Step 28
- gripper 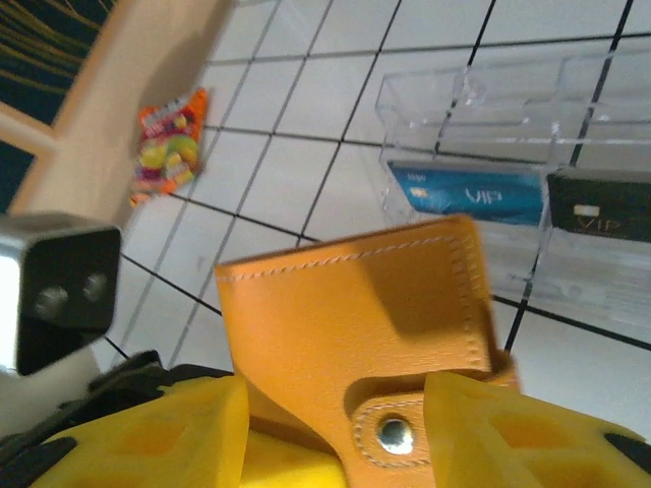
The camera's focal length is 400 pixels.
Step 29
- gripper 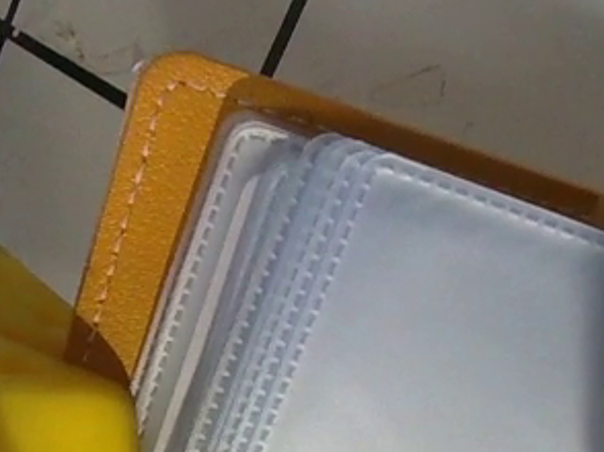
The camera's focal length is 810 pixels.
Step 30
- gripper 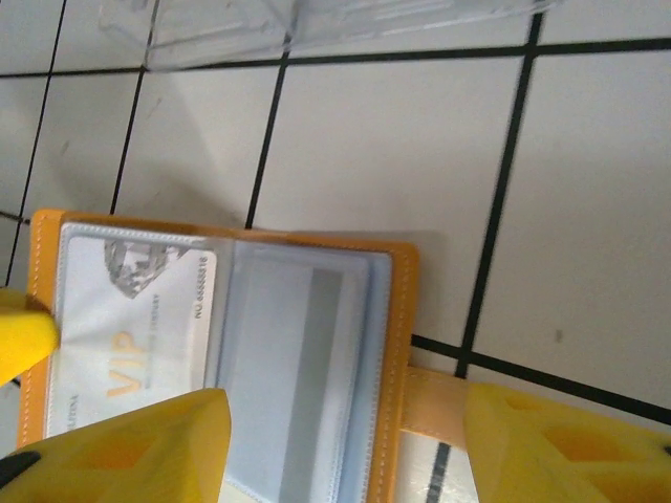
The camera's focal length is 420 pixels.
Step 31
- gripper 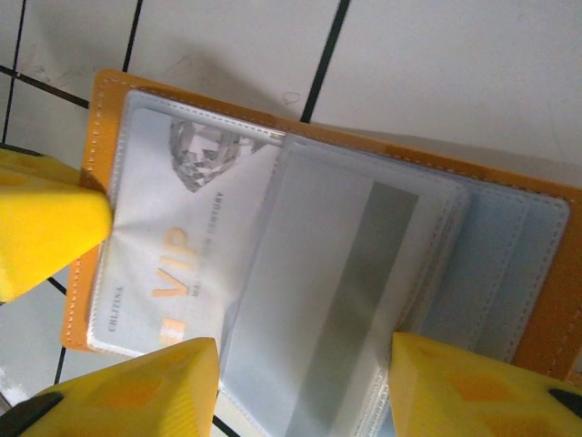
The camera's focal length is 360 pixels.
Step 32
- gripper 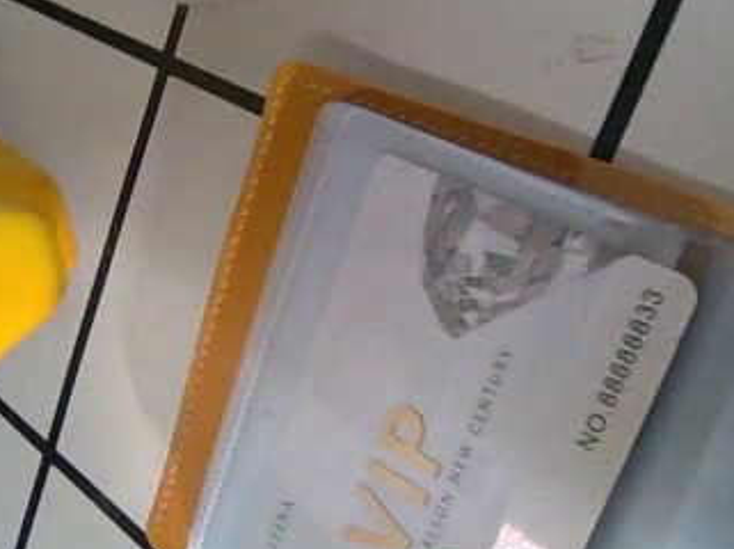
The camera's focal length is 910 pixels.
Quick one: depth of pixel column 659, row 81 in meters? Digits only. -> 0.138
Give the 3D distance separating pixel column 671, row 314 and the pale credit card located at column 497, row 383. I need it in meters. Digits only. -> 0.028
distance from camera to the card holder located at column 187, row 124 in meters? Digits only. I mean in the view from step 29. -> 0.095
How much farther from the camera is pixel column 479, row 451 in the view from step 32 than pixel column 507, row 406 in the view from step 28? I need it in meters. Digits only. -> 0.071
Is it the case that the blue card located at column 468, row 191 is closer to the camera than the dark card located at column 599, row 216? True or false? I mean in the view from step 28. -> false
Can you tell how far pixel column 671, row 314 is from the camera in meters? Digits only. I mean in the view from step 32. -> 0.128
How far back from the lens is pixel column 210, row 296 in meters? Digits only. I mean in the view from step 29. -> 0.095
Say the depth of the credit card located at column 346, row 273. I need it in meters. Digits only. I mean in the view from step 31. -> 0.097
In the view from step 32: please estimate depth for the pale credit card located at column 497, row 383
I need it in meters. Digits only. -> 0.141
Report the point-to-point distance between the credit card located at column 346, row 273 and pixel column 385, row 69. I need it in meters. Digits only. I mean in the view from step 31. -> 0.063
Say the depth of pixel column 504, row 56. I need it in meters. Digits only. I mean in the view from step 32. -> 0.151
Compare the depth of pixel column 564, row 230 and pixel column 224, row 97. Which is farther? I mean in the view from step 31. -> pixel column 224, row 97
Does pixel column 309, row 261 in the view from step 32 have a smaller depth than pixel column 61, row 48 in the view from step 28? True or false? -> true
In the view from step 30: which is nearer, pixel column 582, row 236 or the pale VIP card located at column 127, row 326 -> pixel column 582, row 236
